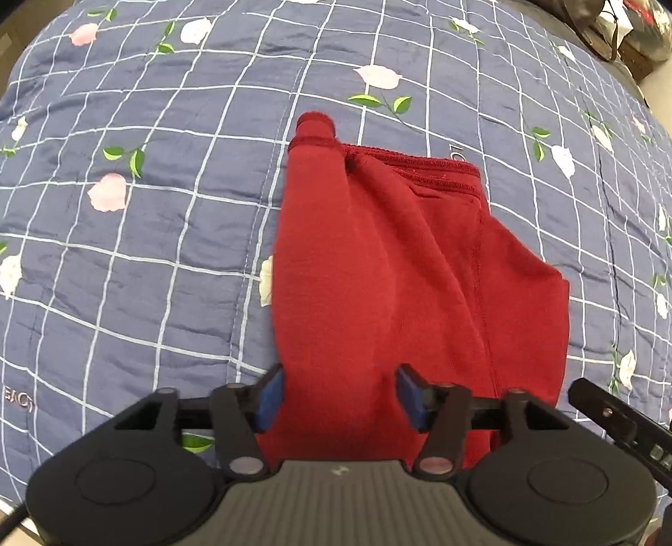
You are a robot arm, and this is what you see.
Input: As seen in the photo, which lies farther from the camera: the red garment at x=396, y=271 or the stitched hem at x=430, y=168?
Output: stitched hem
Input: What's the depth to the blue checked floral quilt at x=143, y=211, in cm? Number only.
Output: 25
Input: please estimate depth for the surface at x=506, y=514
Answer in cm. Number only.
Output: 4
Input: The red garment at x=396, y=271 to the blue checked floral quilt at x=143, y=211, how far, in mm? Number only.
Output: 228
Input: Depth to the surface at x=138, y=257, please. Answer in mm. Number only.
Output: 244
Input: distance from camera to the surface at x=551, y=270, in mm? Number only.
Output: 234
